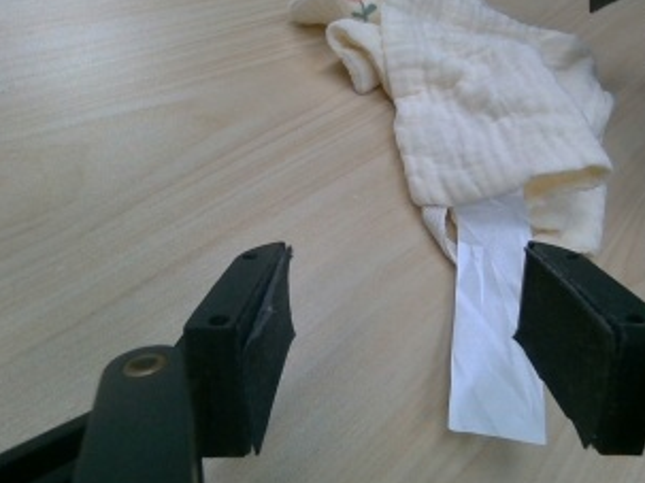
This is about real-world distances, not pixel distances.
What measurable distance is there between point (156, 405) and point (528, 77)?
0.709ft

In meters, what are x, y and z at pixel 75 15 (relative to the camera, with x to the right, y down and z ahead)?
(-0.112, -0.103, 0.222)

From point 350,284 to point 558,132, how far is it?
0.371ft

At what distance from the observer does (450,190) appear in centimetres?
19.3

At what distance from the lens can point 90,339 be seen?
143 millimetres

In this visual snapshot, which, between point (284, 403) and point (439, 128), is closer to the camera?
point (284, 403)

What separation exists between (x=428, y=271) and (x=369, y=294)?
2.8 centimetres

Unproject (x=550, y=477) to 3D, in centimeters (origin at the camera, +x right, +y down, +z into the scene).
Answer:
(7.5, 7.8, 14.4)

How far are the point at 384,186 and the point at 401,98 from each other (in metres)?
0.052

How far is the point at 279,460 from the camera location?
0.134 metres

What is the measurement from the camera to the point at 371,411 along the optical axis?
0.146 m

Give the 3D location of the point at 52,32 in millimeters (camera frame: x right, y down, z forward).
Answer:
(-117, -91, 212)

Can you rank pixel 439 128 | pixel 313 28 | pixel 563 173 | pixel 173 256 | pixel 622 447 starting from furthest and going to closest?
pixel 313 28 > pixel 439 128 > pixel 563 173 > pixel 173 256 > pixel 622 447

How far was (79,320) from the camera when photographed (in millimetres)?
146

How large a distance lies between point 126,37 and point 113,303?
0.135 m

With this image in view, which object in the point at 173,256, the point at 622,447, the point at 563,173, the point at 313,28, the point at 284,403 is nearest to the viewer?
the point at 622,447

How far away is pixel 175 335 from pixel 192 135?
8.7 centimetres

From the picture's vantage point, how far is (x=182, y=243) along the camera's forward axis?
16.7cm

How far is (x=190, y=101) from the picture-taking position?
0.676 ft

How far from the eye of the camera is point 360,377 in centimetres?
15.2

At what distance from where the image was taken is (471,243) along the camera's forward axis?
18.7 cm

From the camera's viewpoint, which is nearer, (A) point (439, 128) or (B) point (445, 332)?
(B) point (445, 332)
